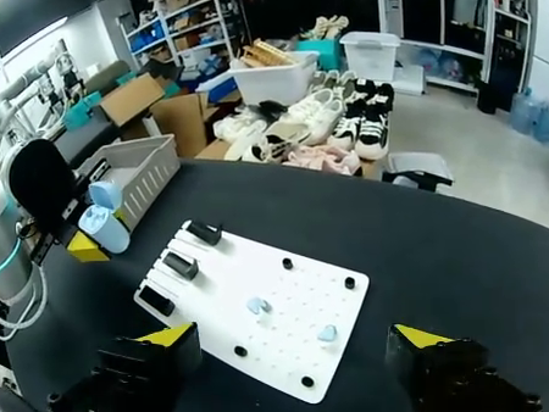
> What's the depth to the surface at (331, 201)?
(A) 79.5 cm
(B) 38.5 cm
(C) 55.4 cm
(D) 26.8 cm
B
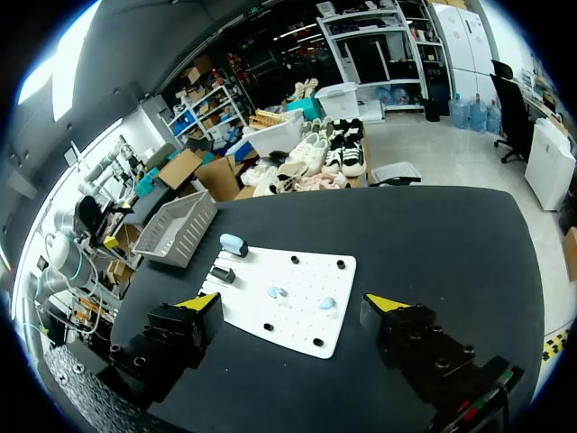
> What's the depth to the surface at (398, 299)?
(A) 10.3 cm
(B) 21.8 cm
B
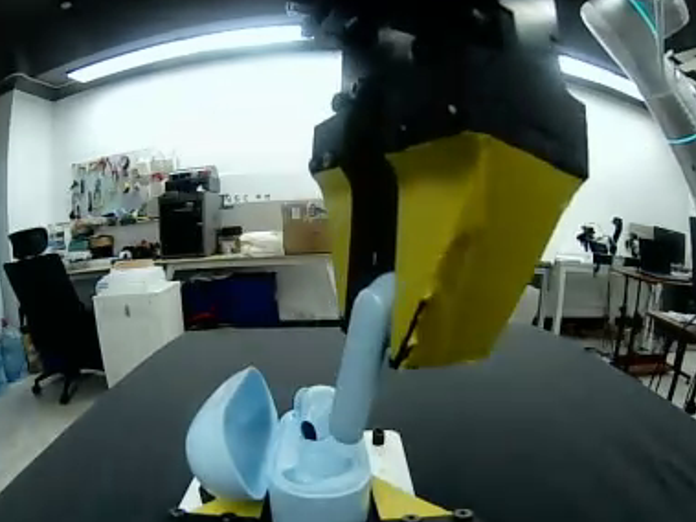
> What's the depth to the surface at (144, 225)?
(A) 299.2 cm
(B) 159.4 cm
A
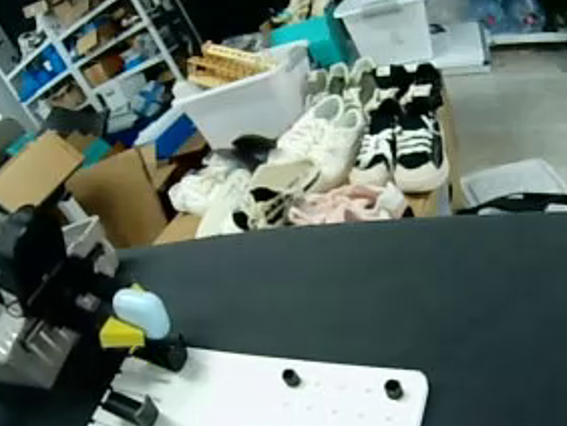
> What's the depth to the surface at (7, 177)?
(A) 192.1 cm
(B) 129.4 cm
B
